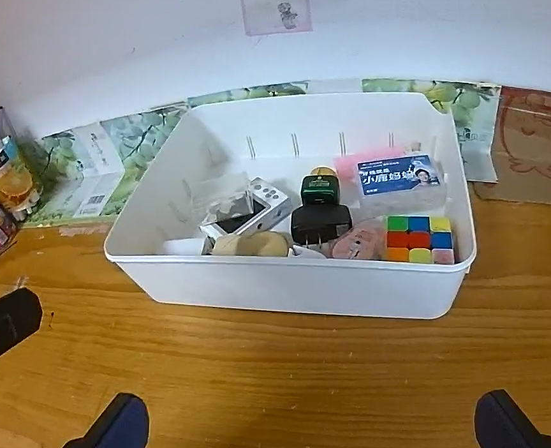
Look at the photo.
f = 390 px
From the viewpoint of this photo, the white bin at (x=295, y=290) is 30.2 cm away.
From the viewpoint of this photo, point (x=499, y=401) is 8.2 cm away.
Point (x=235, y=219) lies at roughly 39.7 cm from the camera.
Ranking point (x=236, y=425) and point (x=245, y=90) by depth, the farther comes out as point (x=245, y=90).
The photo places point (x=266, y=267) at a depth of 28.2 cm.
In terms of distance to the camera, between point (x=86, y=253) and point (x=192, y=394) the larger belongs to point (x=86, y=253).
